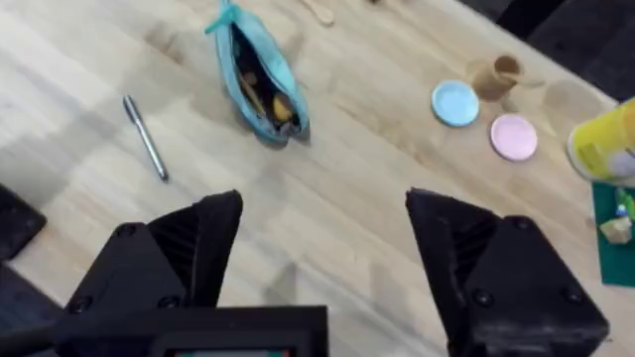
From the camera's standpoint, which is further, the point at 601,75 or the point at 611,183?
the point at 601,75

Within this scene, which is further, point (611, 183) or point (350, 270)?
point (611, 183)

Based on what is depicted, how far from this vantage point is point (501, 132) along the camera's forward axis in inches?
23.58

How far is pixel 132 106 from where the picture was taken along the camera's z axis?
1.786 ft

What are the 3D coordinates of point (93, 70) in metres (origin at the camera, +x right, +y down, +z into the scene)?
(-0.354, -0.159, 0.561)

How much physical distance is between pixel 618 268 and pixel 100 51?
2.876ft

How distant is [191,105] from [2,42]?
305 millimetres

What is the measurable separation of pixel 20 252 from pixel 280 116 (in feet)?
1.290

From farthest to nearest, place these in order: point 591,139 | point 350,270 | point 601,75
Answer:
point 601,75 → point 591,139 → point 350,270

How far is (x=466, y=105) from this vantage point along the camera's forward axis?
0.601 m

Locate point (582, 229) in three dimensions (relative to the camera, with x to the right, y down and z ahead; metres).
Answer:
(0.414, 0.090, 0.575)

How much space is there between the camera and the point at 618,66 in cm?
174.8

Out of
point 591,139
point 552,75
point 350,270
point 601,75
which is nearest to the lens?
point 350,270

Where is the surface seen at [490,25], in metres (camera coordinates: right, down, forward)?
(0.309, -0.272, 0.665)

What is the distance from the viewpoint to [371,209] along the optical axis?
1.799 ft

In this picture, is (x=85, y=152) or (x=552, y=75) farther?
(x=552, y=75)

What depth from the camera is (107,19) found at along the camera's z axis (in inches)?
23.11

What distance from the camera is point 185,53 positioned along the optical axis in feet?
1.920

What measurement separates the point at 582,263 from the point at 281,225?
1.535 ft

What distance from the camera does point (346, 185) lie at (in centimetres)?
55.4

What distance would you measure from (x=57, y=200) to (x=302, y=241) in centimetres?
34.6

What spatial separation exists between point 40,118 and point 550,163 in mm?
798

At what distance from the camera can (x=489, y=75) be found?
0.577m
